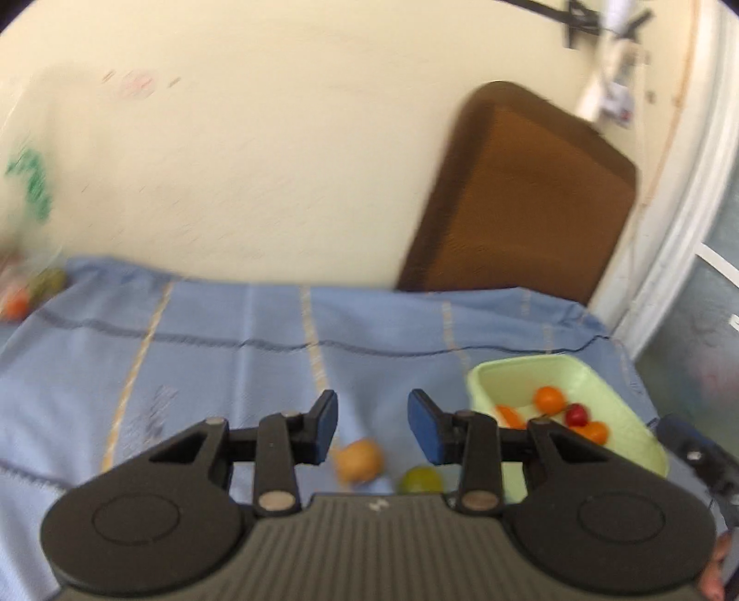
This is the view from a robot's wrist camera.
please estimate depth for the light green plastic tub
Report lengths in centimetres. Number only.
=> 27.8
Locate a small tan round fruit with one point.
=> (x=359, y=461)
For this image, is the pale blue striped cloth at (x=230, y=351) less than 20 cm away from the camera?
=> no
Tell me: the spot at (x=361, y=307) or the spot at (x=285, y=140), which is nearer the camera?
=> spot at (x=285, y=140)
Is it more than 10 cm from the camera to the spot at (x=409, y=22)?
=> yes
